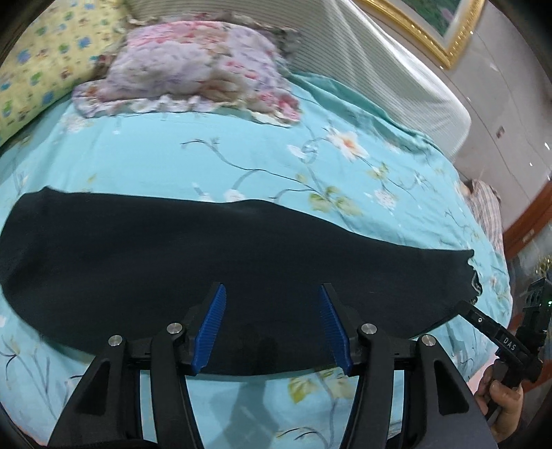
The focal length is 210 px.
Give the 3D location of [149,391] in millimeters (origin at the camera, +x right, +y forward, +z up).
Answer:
(-93, 107, -121)

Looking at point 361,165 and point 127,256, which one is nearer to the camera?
point 127,256

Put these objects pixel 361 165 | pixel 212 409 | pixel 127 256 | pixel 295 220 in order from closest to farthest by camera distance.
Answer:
pixel 212 409 < pixel 127 256 < pixel 295 220 < pixel 361 165

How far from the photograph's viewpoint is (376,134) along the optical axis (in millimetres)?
513

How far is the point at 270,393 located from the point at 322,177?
0.976ft

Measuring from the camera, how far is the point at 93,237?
0.144 m

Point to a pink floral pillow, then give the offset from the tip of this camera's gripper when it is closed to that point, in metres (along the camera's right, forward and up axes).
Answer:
(193, 66), offset (-0.143, 0.153, 0.340)

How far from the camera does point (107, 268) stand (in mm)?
140

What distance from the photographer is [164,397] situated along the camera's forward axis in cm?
4.2

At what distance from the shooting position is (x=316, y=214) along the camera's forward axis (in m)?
0.273

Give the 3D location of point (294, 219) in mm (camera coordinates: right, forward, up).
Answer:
(25, 232, 14)

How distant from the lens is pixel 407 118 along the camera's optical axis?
21.71 inches

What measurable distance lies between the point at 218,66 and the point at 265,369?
0.456 meters

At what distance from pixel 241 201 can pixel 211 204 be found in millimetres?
35

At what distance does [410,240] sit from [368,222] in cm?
9.2

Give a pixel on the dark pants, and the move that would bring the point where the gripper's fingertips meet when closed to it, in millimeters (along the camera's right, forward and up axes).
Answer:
(214, 262), offset (-49, 50, 8)

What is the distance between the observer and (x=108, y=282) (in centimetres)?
13.4

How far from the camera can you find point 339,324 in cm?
8.1

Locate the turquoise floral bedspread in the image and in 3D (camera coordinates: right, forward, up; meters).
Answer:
(241, 152), at (-0.043, 0.293, 0.116)

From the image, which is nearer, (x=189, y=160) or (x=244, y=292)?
(x=244, y=292)
